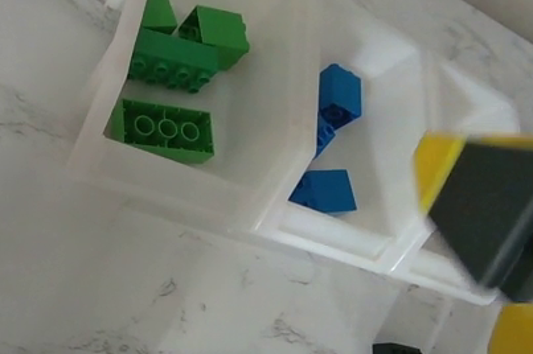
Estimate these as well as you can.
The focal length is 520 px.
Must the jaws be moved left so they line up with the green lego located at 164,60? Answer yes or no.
yes
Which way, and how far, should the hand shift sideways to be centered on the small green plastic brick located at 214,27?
left 1.4 cm
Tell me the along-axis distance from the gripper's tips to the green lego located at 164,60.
25.9 cm
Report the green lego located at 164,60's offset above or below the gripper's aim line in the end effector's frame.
down 3.3 cm
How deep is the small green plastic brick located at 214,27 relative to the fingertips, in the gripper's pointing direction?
30.1 cm
